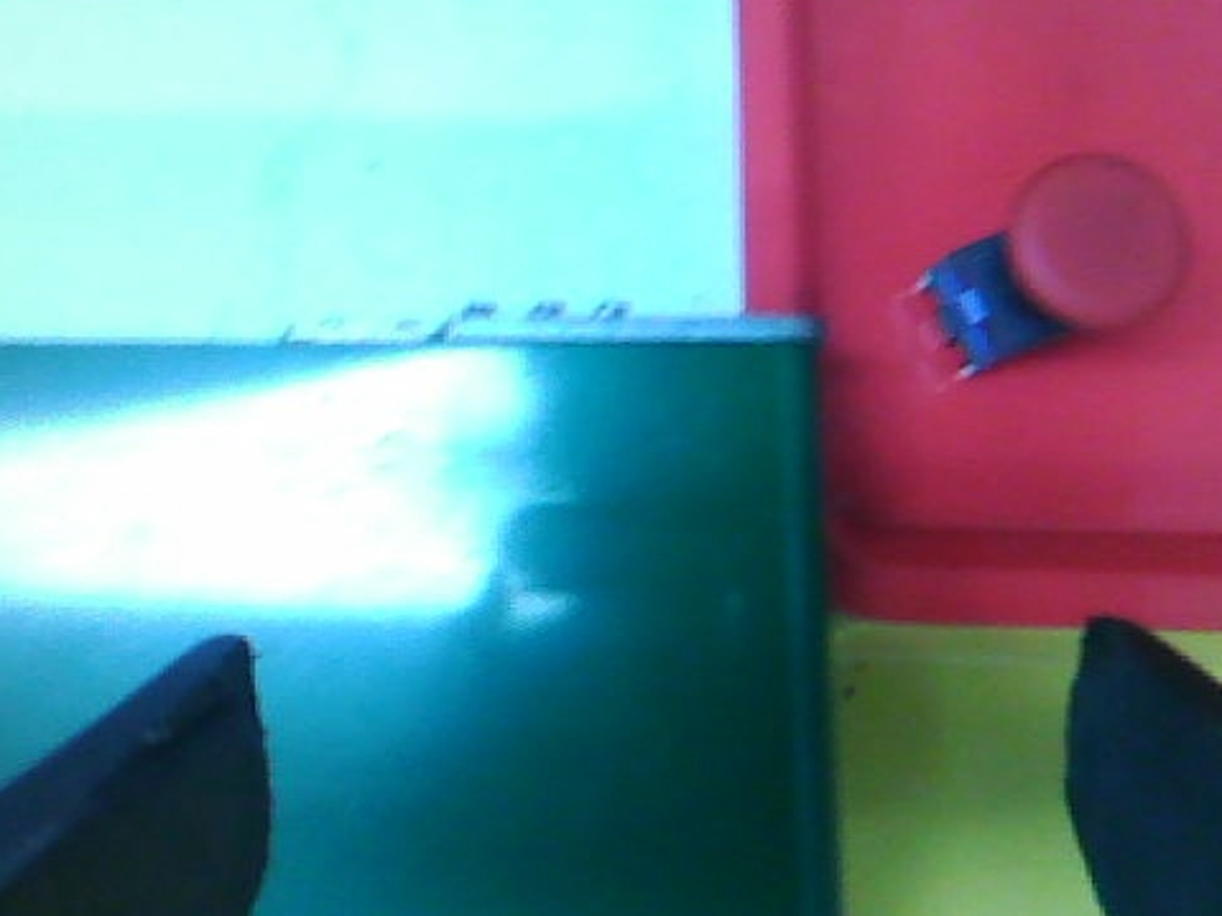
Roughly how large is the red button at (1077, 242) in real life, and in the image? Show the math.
Physical size ≈ 3.6 cm
Edge pixels: (1011, 242), (1190, 242)
Size in pixels = 1190 − 1011 = 179 px
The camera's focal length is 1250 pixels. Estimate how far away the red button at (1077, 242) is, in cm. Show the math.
Distance from the camera = focal length × physical size ÷ size in pixels = 1250 × 3.6 ÷ 179 = 25.1 cm
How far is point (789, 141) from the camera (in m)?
0.312
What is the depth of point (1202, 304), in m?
0.339
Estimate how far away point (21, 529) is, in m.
0.250
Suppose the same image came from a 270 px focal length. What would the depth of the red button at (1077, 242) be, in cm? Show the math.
Distance from the camera = focal length × physical size ÷ size in pixels = 270 × 3.6 ÷ 179 = 5.4 cm
